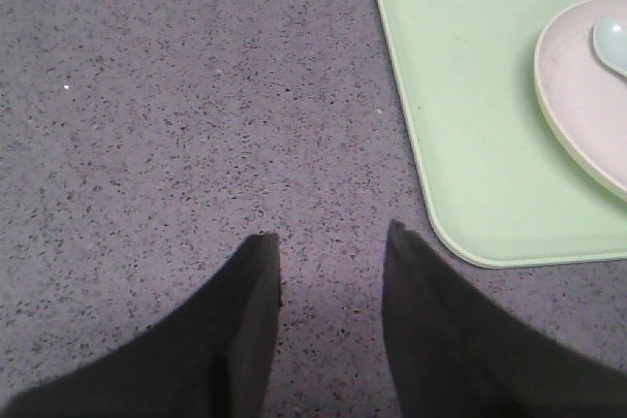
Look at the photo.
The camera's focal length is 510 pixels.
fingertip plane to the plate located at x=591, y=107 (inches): 9.6
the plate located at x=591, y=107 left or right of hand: right
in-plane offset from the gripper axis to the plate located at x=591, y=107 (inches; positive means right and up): (7.3, -1.0)
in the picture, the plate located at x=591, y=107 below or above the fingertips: above
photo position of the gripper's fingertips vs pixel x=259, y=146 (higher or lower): lower
